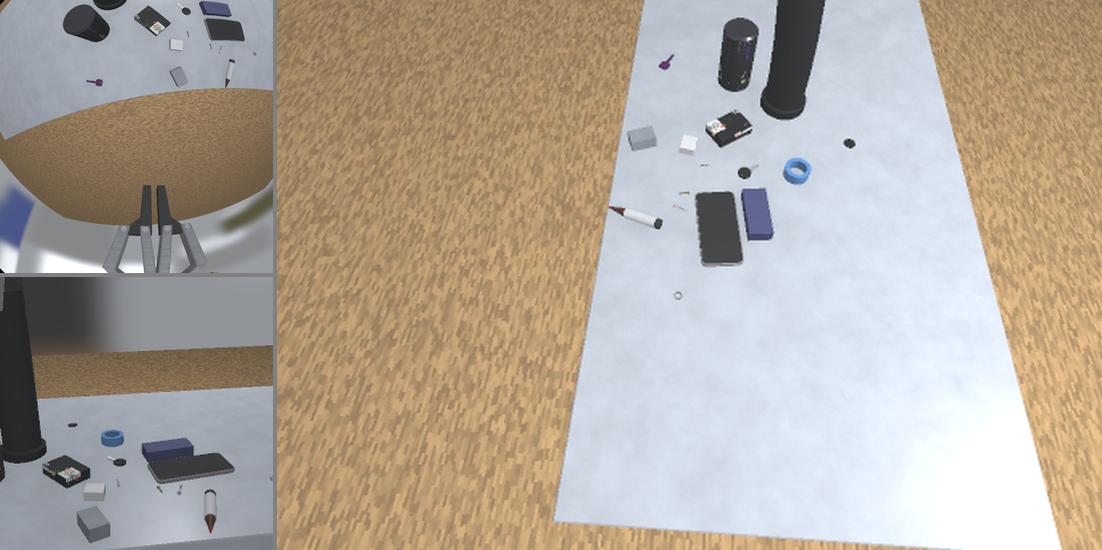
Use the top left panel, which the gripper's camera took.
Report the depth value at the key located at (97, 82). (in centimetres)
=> 30.1 centimetres
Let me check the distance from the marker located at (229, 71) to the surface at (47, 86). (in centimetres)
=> 57.2 centimetres
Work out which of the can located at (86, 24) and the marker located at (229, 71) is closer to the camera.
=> The can
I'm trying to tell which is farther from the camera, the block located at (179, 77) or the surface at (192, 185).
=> The surface at (192, 185)
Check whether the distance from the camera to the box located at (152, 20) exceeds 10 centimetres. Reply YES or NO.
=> YES
